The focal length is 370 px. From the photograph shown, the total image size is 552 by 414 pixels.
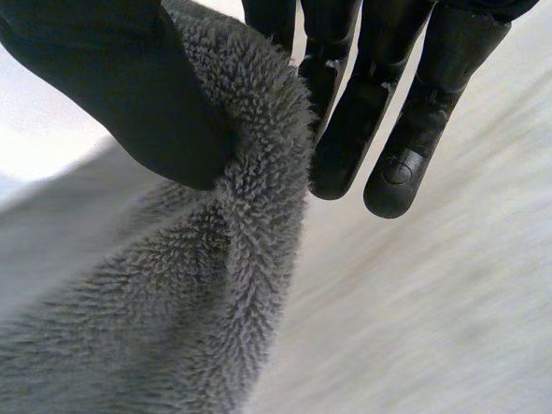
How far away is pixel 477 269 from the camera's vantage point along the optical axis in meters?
0.55

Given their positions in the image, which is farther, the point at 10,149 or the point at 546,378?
the point at 10,149

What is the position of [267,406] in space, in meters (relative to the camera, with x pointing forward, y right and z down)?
(0.564, -0.013, 0.309)

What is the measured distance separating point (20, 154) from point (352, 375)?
757mm

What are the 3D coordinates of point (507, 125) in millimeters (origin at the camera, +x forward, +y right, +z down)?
(622, 395, -138)

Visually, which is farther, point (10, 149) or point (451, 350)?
point (10, 149)

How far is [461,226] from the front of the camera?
58.1cm

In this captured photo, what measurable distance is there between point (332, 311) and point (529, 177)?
0.38m

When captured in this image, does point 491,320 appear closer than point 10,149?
Yes

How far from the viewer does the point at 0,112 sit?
677mm

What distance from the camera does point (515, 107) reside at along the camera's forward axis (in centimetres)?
63.0

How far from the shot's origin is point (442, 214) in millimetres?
598

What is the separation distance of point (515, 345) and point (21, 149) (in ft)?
3.05

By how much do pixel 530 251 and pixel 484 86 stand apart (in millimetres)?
310

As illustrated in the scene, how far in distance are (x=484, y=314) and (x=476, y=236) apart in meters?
0.12

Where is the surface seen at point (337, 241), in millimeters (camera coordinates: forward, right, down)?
(634, 106, 59)

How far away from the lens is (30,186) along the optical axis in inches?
27.04

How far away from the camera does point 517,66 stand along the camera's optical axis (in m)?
0.66

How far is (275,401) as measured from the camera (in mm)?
564

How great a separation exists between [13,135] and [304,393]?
2.357 feet

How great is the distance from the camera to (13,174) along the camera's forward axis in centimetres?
66.6
